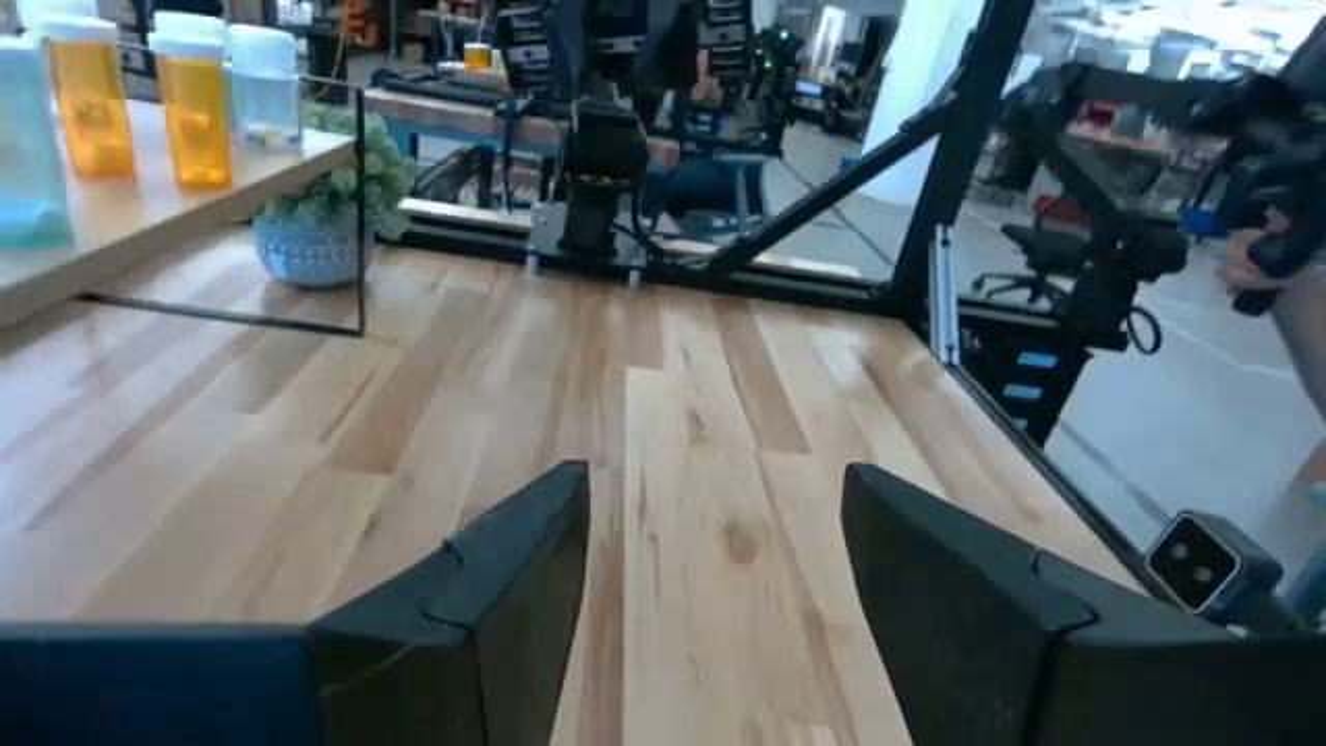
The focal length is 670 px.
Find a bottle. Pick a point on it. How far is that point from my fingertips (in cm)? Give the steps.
Where the fingertips would meet: pixel (730, 496), depth ≈ 11.0 cm
Bottle: pixel (34, 206), depth ≈ 21.9 cm
Forward = object depth - fingertip depth = 21.9 - 11.0 = 10.9 cm
Right of the fingertips ≈ -21.9 cm
Down from the fingertips ≈ -7.6 cm
Straight-line distance = √(forward² + right² + down²) = √(10.9² + (-21.9)² + (-7.6)²) = 25.6 cm
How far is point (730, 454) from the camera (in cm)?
45.5
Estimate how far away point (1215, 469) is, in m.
2.411
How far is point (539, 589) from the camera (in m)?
0.073
